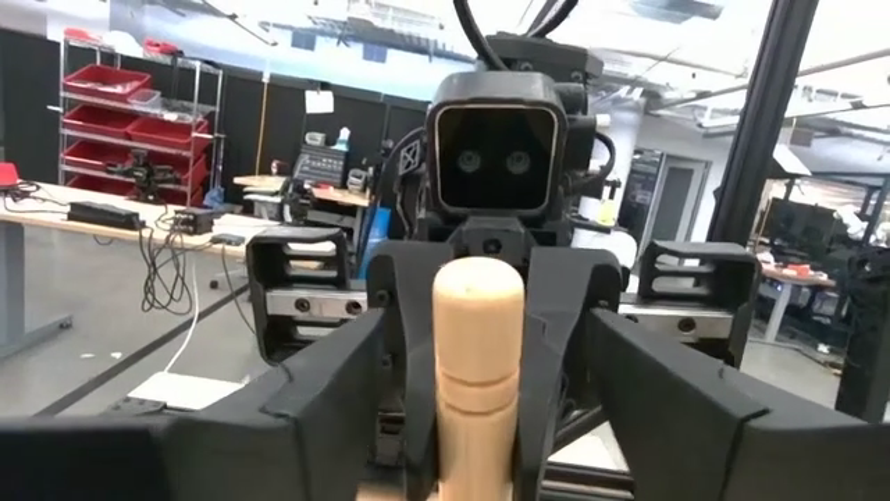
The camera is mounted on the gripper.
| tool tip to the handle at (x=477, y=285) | 1.3 in. |
